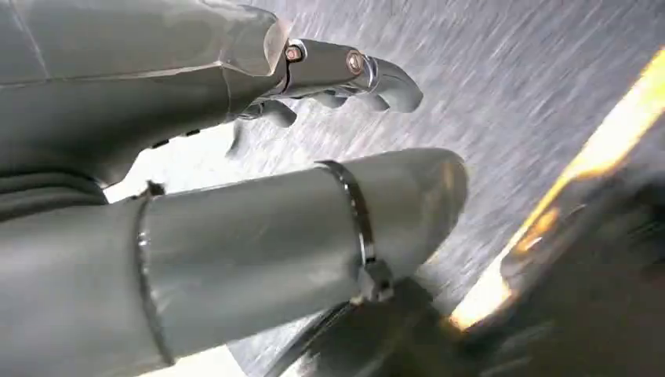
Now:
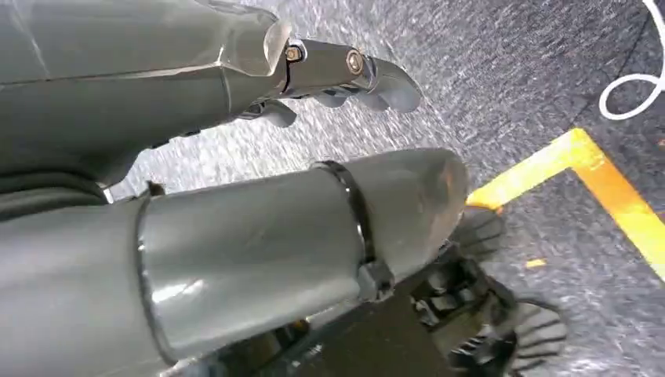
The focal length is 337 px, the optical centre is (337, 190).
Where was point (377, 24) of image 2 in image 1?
[392, 49]
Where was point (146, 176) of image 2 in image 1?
hidden
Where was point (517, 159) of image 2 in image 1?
[606, 109]
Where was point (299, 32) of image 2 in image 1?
hidden
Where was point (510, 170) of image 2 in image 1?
[604, 123]
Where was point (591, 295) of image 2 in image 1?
out of view
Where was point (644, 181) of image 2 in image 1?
out of view
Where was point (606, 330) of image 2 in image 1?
out of view
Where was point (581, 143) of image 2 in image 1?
out of view
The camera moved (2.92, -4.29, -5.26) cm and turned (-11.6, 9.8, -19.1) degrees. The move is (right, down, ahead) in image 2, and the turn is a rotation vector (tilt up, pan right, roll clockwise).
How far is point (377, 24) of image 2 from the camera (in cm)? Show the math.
In image 1: (392, 49)
Lens distortion: small
With the camera's turn undone = (392, 49) rotated by (11.6, -9.8, 19.1) degrees = (396, -14)
Disparity in y = -14 - 24 = -38 px
Pixels from centre = -14 - 190 = -204 px
Depth = (focal length * move down - pixels from centre * move ahead) / disparity = (337 * (-4.29) - (-204) * (-5.26)) / (-38) = (-1445.73 - 1073.04) / (-38) = -2518.77 / (-38) = 66.3 cm
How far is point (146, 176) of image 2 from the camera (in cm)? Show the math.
In image 1: hidden, so can't triangulate
Estimated depth: about 109.3 cm
